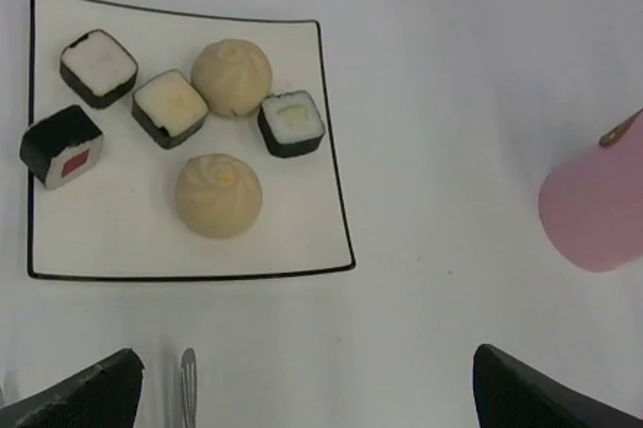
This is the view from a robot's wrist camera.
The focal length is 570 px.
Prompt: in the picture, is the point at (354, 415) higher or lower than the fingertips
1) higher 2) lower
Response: 2) lower

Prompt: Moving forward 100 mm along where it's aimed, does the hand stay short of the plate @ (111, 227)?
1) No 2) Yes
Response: 2) Yes

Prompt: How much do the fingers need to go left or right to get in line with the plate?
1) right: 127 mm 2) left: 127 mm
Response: 2) left: 127 mm

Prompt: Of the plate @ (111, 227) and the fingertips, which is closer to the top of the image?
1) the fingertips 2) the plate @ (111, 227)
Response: 2) the plate @ (111, 227)

